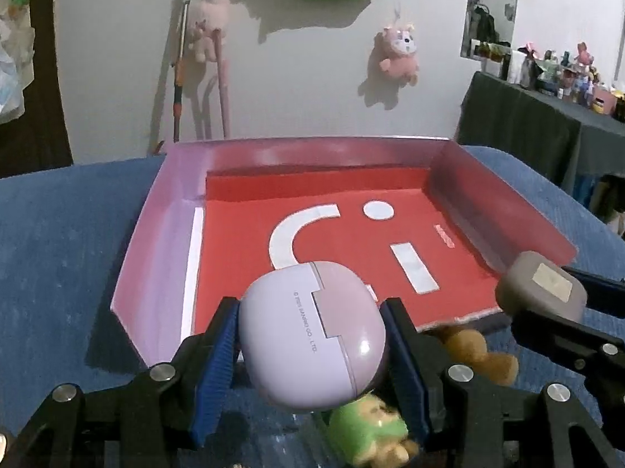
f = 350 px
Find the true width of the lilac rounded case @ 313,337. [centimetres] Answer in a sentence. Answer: I'd put it at 4.3 centimetres.
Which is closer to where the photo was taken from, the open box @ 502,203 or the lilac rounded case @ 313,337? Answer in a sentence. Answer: The lilac rounded case is closer to the camera.
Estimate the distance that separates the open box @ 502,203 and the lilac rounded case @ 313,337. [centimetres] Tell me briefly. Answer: Straight line: 27.8 centimetres.
